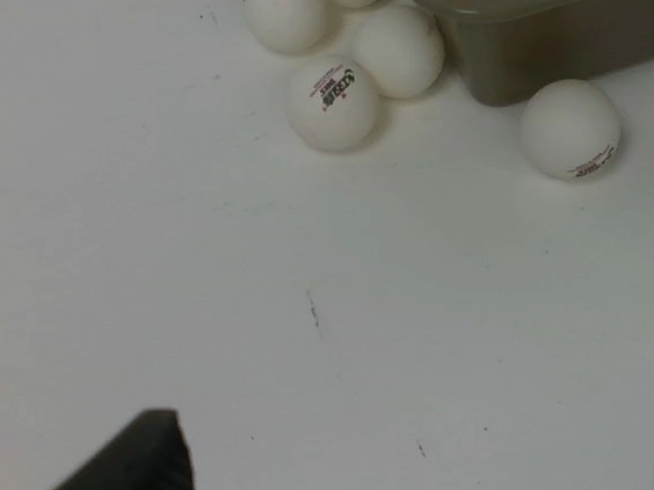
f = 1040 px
- farther from viewpoint the spot at pixel (x=319, y=199) vs the spot at pixel (x=213, y=478): The spot at pixel (x=319, y=199).
- proximity winner the spot at pixel (x=206, y=219) vs the spot at pixel (x=349, y=475): The spot at pixel (x=349, y=475).
- viewer distance to the spot at pixel (x=448, y=146): 451 mm.
- the spot at pixel (x=462, y=270) distance from viewpoint: 413 mm.
- the spot at pixel (x=202, y=257) camera distance: 430 mm.
- Euclidean distance the spot at pixel (x=349, y=475) to the spot at pixel (x=462, y=270): 95 mm.
